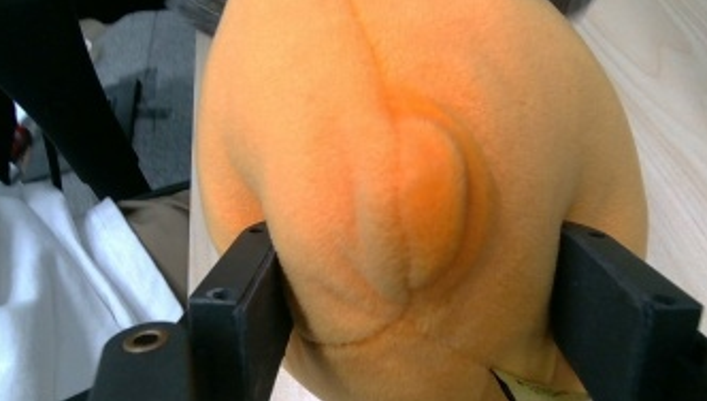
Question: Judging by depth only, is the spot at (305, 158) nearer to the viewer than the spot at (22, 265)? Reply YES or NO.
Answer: YES

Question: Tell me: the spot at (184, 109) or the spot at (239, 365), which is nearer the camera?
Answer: spot at (239, 365)

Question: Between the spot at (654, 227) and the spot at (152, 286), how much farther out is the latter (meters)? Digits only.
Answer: 0.116

